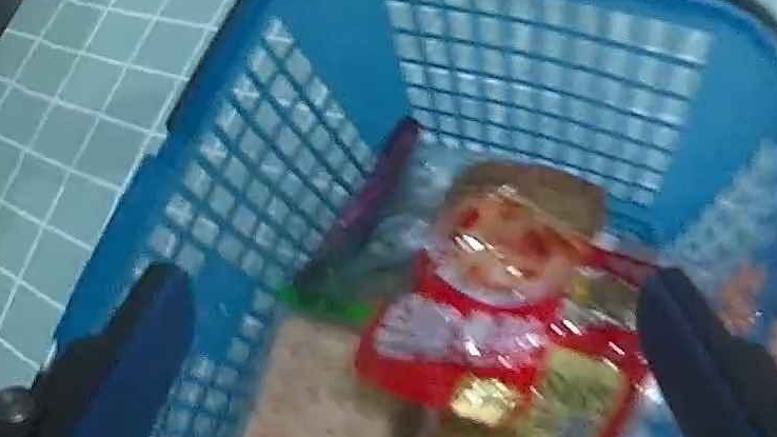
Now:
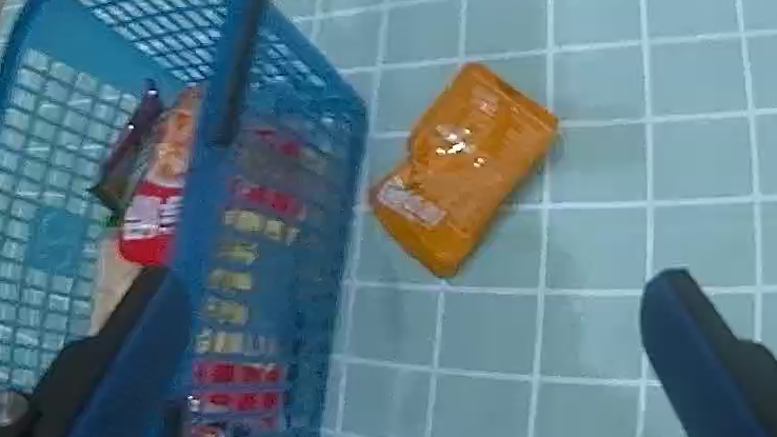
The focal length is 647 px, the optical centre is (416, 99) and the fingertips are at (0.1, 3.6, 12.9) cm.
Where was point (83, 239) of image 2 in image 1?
[246, 311]
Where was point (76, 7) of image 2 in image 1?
out of view
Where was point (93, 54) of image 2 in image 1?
[350, 56]
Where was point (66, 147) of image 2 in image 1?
[266, 176]
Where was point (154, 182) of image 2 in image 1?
[449, 283]
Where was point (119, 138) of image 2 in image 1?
[332, 184]
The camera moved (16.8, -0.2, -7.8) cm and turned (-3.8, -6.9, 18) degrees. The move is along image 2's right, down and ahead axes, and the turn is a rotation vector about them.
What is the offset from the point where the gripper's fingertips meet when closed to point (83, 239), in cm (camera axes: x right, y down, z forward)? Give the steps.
Match in image 1: (246, 311)
Lens distortion: too large to triangulate
Depth by eye ≈ 30.8 cm
Right of the camera ≈ -17.9 cm
Down from the camera ≈ 7.5 cm
Offset = (right, down, depth) - fingertips = (-17.9, 7.5, 30.8) - (0.1, 3.6, 12.9) = (-18.0, 3.9, 17.9) cm
Between the fingers? no
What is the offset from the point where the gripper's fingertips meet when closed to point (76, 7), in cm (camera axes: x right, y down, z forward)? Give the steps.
Match in image 1: out of view, so can't triangulate
Depth by eye ≈ 29.7 cm
Right of the camera ≈ -17.5 cm
Down from the camera ≈ -4.7 cm
Offset = (right, down, depth) - fingertips = (-17.5, -4.7, 29.7) - (0.1, 3.6, 12.9) = (-17.6, -8.3, 16.8) cm
Between the fingers? no
